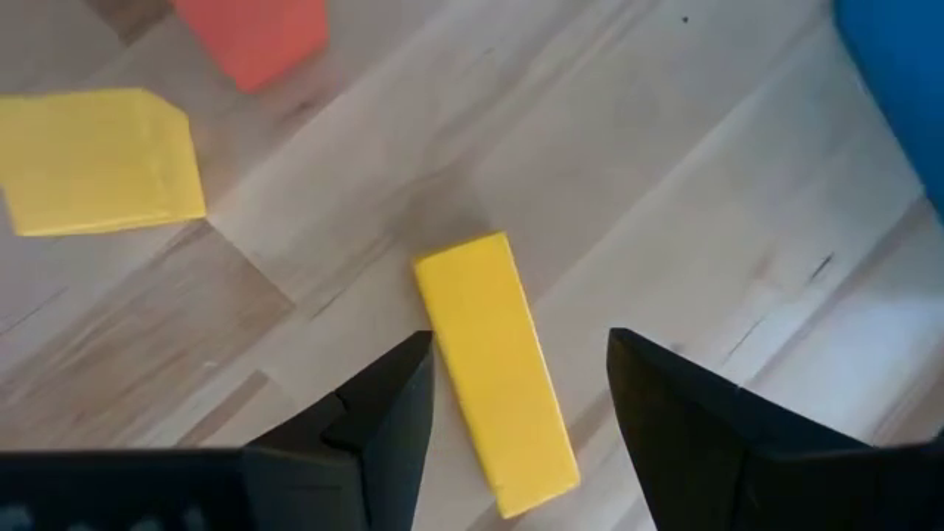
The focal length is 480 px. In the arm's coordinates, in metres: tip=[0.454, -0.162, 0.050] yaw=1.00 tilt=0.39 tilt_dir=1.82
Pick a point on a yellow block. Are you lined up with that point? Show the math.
Yellow block: at (469, 285)
Going straight down, the gripper lands at: (481, 317)
Gap right in the picture ~ -0.004 m
Gap up in the picture ~ 0.009 m
Picture right, in the arm's axes = (cos(yaw), sin(yaw)) = (cos(1.00), sin(1.00)) = (0.540, 0.841)
Picture up, in the arm's axes = (-sin(yaw), cos(yaw)) = (-0.841, 0.540)
Move = gap right * picture right + gap up * picture up = -0.004 * (0.540, 0.841) + 0.009 * (-0.841, 0.540) = (-0.010, 0.001) m
New position = tip + move = (0.454, -0.162) + (-0.010, 0.001) = (0.444, -0.161) m
Length of the move = sqrt((-0.010)**2 + 0.001**2) = 0.010 m
Lined up (within 0.02 m)? 0.010 < 0.02, so yes
